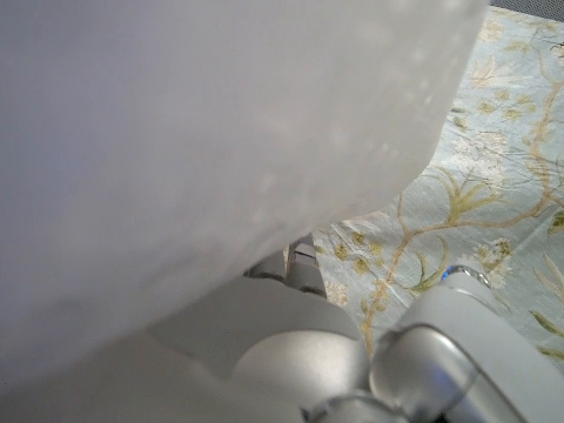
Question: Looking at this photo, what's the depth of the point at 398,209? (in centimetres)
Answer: 53.2

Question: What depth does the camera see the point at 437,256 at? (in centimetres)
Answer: 48.3

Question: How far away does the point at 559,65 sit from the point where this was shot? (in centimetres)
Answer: 55.6

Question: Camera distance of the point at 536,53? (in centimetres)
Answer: 58.6

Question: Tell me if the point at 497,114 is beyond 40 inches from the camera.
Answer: No.

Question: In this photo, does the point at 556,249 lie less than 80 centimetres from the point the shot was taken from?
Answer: Yes.

